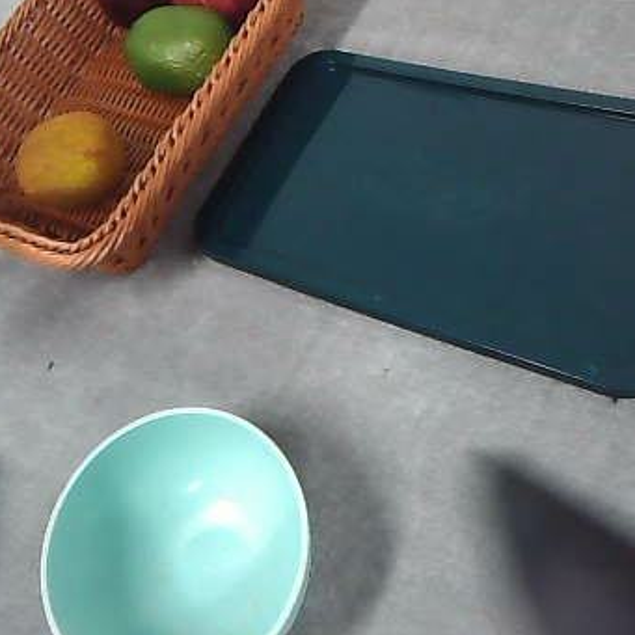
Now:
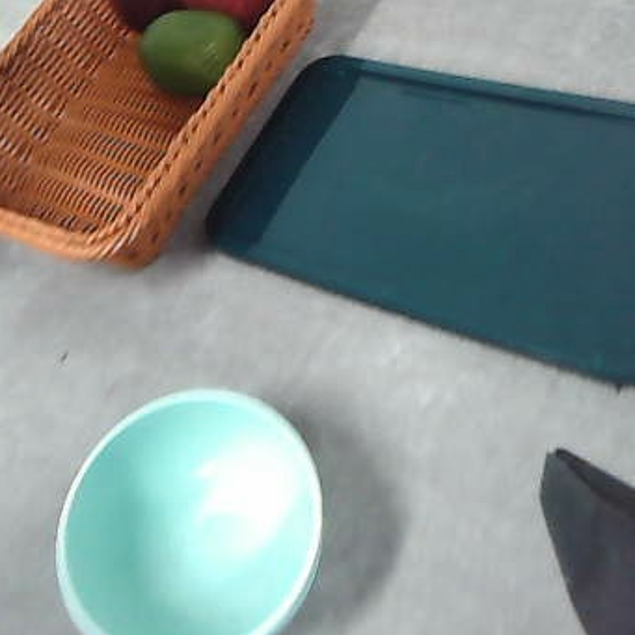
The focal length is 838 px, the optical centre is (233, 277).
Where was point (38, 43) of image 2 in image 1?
[22, 41]
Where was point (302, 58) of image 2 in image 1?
[292, 54]
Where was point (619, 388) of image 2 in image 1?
[615, 399]
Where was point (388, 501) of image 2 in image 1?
[379, 517]
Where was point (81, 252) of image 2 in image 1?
[65, 259]
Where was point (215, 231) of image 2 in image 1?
[203, 234]
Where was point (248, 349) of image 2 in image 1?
[237, 357]
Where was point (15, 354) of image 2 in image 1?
[1, 363]
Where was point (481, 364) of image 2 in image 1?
[474, 373]
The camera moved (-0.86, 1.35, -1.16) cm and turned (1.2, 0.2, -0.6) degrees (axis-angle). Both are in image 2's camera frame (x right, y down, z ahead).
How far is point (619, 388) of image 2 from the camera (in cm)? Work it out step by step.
Same point in image 1: (615, 399)
Lens distortion: small
Corrected for the turn = (615, 399) rotated by (-1.2, -0.2, 0.6) degrees = (611, 421)
Parallax in y = 421 − 388 = 33 px
Pixels from centre = 421 − 277 = 144 px
Depth = (focal length × move down − pixels from centre × move ahead) ÷ parallax = (838 × 1.35 − 144 × (-1.16)) ÷ 33 = (1131.3 − (-167.04)) ÷ 33 = 1298.34 ÷ 33 = 39.3 cm
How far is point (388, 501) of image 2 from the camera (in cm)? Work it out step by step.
Same point in image 1: (379, 517)
Lens distortion: small
Corrected for the turn = (379, 517) rotated by (-1.2, -0.2, 0.6) degrees = (374, 537)
Parallax in y = 537 − 501 = 36 px
Pixels from centre = 537 − 277 = 260 px
Depth = (focal length × move down − pixels from centre × move ahead) ÷ parallax = (838 × 1.35 − 260 × (-1.16)) ÷ 36 = (1131.3 − (-301.6)) ÷ 36 = 1432.9 ÷ 36 = 39.8 cm
